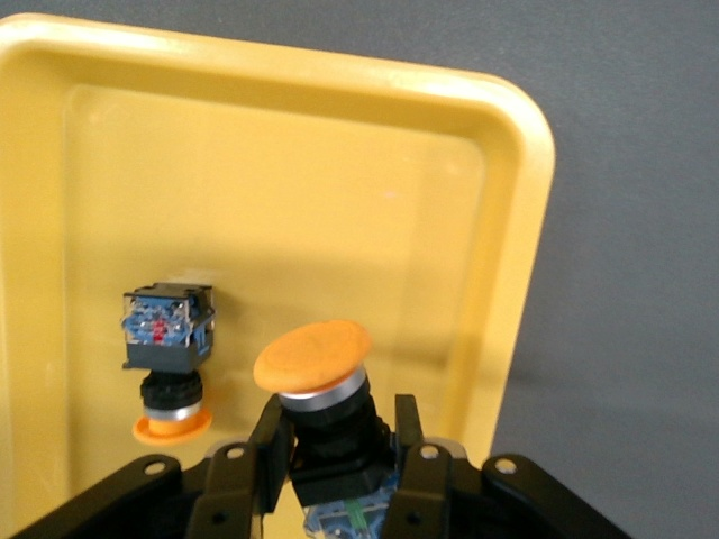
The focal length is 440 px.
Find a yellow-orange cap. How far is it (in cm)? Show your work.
Pixel: (318, 354)
Edges: (254, 377), (370, 339)
Size in pixels = √((370 - 254)² + (377 - 339)²) = 122 px
True size ≈ 3.9 cm
Distance = focal length · true size / size in pixels = 440 · 3.9 / 122 = 14.1 cm
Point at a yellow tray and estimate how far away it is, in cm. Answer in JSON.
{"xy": [320, 185], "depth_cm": 22.0}
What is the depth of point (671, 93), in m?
0.200
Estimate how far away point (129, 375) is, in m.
0.251
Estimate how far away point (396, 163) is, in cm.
21.6
